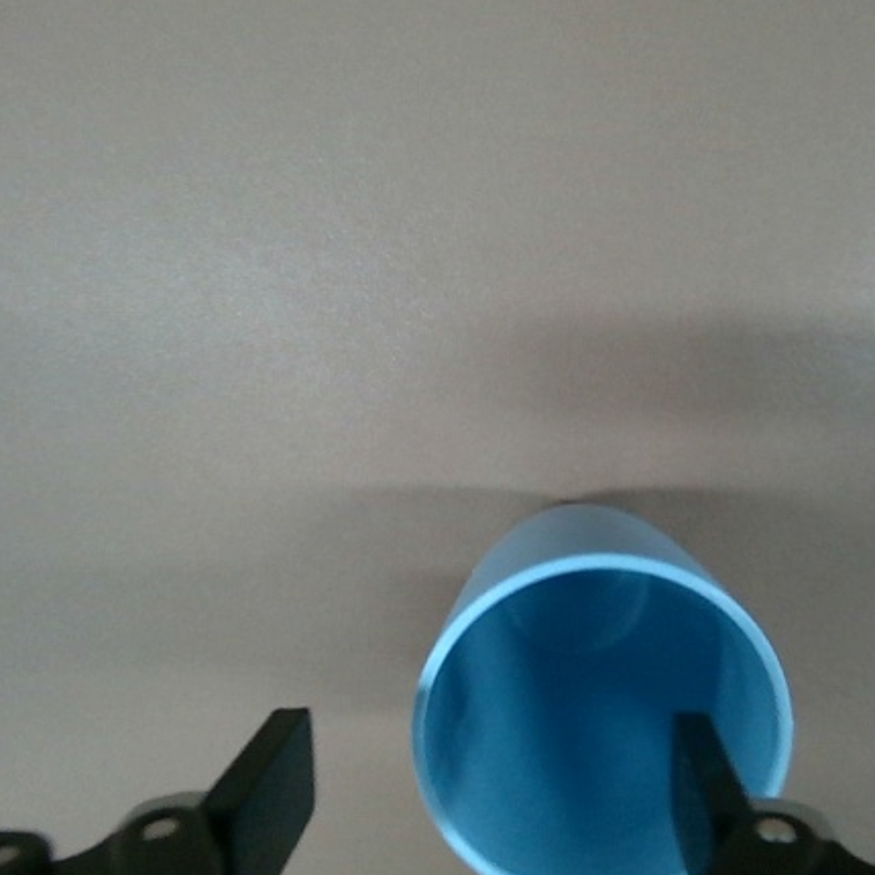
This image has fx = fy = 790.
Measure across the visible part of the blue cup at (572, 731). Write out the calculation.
Actual size: about 7.3 cm
Edge pixels: (454, 849), (718, 586)
Size in pixels = sqrt((718 - 454)^2 + (849 - 586)^2) = 373 px
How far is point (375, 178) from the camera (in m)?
0.23
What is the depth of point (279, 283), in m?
0.23
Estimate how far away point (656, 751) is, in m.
0.20
